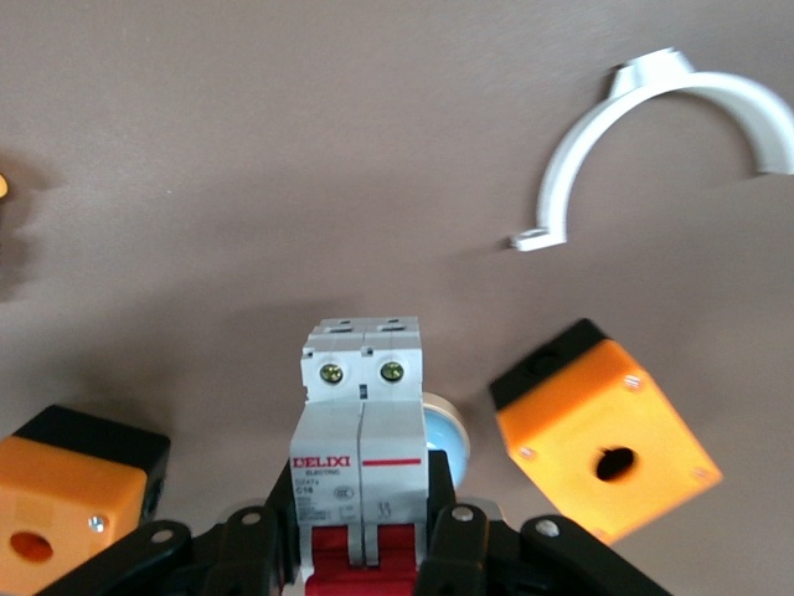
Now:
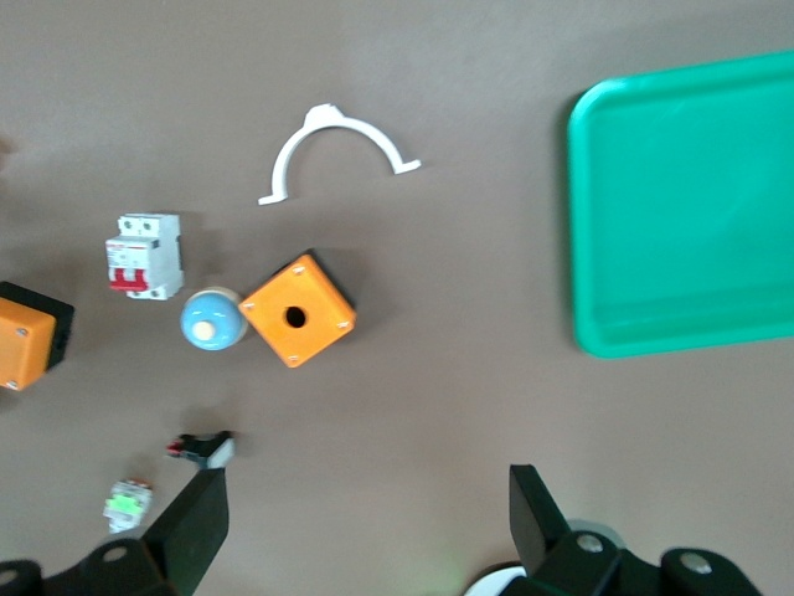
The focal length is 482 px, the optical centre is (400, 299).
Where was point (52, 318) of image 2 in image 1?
[141, 474]
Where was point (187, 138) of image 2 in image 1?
[375, 134]
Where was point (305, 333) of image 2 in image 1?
[632, 489]
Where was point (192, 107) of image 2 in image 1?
[387, 73]
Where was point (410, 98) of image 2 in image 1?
out of view
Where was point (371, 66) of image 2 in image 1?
out of view
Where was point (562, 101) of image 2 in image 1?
out of view
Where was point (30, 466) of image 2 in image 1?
out of view
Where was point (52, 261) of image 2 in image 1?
[130, 368]
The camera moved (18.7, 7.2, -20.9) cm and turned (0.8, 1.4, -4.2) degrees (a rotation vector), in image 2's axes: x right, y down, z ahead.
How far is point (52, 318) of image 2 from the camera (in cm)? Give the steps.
In image 1: (141, 474)
Lens distortion: small
With the camera's turn undone = (141, 474) rotated by (-0.8, -1.4, 4.2) degrees = (112, 464)
Shift in y = 464 − 318 = 146 px
Pixels from centre = 464 − 299 = 165 px
Depth = (focal length × move down − pixels from centre × move ahead) ÷ shift = (482 × 7.2 − 165 × (-20.9)) ÷ 146 = (3470.4 − (-3448.5)) ÷ 146 = 6918.9 ÷ 146 = 47.4 cm
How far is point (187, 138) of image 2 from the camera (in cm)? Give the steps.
In image 1: (375, 134)
Lens distortion: small
With the camera's turn undone = (375, 134) rotated by (-0.8, -1.4, 4.2) degrees = (375, 139)
Shift in x = 375 − 187 = 188 px
Pixels from centre = 375 − 400 = -25 px
Depth = (focal length × move right − pixels from centre × move ahead) ÷ shift = (482 × 18.7 − (-25) × (-20.9)) ÷ 188 = (9013.4 − 522.5) ÷ 188 = 8490.9 ÷ 188 = 45.2 cm
